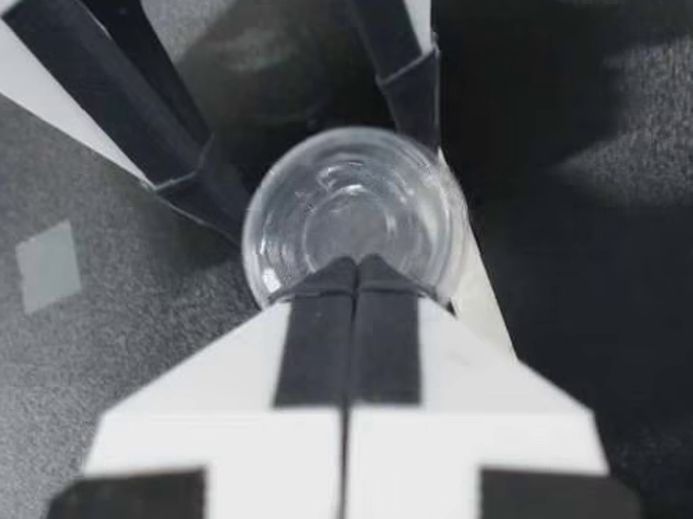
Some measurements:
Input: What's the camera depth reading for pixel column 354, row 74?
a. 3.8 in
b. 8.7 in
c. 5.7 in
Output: b. 8.7 in
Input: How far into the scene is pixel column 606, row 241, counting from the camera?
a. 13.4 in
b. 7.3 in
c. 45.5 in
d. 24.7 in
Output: b. 7.3 in
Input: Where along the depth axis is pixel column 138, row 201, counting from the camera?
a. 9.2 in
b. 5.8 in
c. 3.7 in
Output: a. 9.2 in
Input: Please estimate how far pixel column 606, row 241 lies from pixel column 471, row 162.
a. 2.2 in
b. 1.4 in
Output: b. 1.4 in
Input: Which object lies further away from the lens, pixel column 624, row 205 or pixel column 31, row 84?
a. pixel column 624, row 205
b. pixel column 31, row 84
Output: a. pixel column 624, row 205
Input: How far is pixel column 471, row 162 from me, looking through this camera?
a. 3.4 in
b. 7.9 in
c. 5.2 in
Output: b. 7.9 in
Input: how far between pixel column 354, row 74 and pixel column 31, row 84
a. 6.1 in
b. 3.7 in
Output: b. 3.7 in
